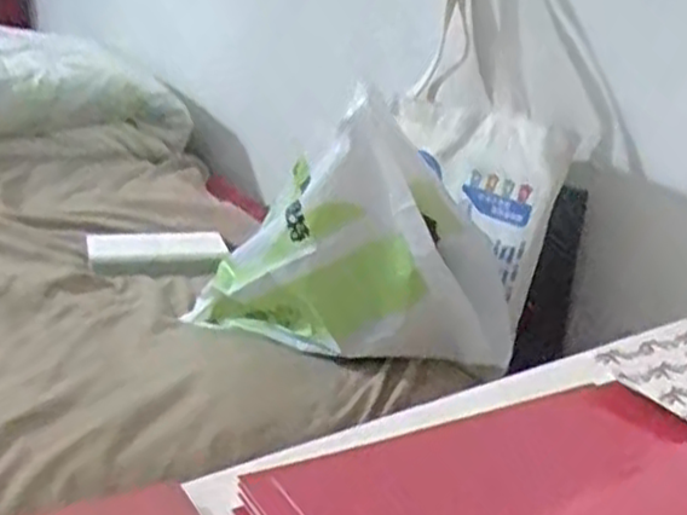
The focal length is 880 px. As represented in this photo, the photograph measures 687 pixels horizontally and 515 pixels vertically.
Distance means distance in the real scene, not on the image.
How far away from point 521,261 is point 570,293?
0.112 m

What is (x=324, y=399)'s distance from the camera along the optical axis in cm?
80.3

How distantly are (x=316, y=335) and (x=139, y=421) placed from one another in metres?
0.206

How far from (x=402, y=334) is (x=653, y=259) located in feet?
0.915

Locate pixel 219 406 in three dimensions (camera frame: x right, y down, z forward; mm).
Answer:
(-105, 127, 748)

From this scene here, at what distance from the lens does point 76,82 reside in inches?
53.30

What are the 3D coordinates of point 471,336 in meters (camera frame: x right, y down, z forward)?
(0.125, 0.078, 0.859)

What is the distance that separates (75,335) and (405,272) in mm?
346

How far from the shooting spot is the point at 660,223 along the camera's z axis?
0.896m

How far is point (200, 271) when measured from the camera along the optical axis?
1.087m

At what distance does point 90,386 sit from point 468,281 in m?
0.385

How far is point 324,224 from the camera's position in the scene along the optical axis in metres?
0.822

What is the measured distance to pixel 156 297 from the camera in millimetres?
1017

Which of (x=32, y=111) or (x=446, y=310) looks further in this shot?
(x=32, y=111)

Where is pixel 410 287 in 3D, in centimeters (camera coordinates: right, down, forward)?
(6.2, 2.7, 80.8)

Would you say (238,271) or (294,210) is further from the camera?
(238,271)

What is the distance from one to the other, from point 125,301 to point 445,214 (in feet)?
1.224

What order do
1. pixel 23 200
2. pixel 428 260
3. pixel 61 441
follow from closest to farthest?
pixel 61 441
pixel 428 260
pixel 23 200

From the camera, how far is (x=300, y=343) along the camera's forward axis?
883mm

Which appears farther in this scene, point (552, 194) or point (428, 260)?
point (552, 194)

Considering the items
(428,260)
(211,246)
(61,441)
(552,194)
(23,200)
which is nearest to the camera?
(61,441)

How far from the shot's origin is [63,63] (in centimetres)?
133.2

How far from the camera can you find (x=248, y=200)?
138.0 cm
